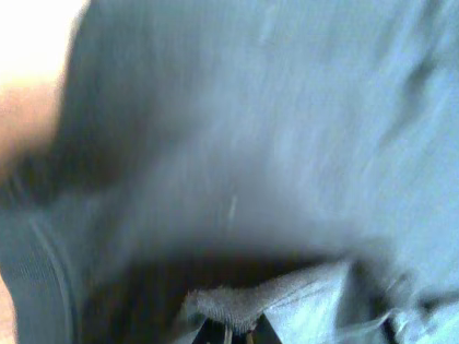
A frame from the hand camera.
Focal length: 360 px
- How far are the fingers' ends from the grey garment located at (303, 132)? (in millimetres) Leave out the unit.
= 86
